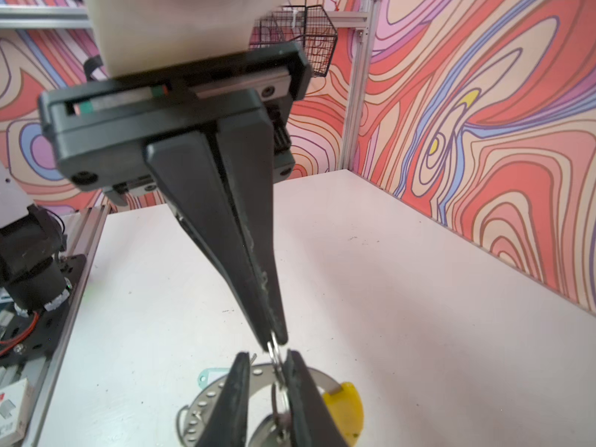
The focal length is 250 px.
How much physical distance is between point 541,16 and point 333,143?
47.4 cm

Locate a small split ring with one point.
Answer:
[275,354]

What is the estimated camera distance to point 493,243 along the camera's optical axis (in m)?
0.552

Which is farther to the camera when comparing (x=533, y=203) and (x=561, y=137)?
(x=533, y=203)

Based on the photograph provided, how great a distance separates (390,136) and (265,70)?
696 millimetres

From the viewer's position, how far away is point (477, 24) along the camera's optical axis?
515 millimetres

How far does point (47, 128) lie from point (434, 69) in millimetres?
709

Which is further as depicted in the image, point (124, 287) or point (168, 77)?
point (124, 287)

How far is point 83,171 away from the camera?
7.3 cm

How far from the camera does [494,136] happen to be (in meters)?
0.524

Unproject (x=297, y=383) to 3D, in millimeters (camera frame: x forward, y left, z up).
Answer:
(75, 1, -45)

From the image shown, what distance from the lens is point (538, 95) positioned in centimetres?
46.5

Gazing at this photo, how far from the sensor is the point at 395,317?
1.261 feet

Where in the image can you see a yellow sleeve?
(344, 402)

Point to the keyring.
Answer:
(206, 395)

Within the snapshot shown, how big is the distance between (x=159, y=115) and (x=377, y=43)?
0.798 m

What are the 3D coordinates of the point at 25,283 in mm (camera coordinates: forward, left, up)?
(293, 373, -77)

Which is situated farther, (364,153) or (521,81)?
(364,153)

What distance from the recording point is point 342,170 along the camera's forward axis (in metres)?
0.835

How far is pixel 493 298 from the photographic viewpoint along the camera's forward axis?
433mm
